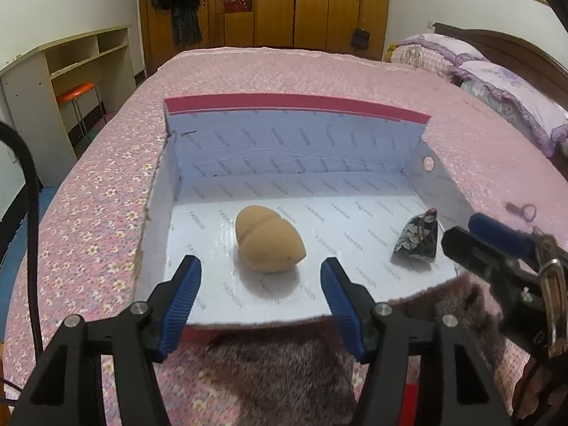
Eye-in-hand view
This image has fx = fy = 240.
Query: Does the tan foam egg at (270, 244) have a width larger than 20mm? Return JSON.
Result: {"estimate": true}
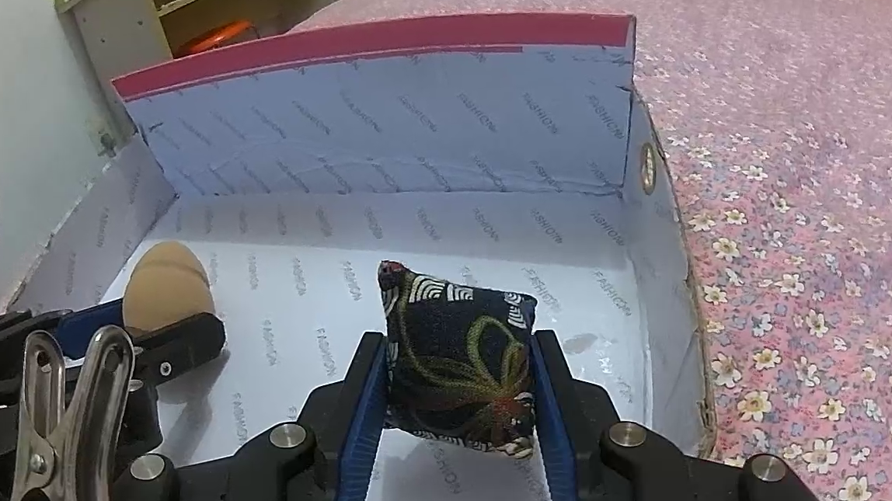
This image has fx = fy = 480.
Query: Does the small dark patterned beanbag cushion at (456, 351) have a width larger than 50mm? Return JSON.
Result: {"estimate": false}
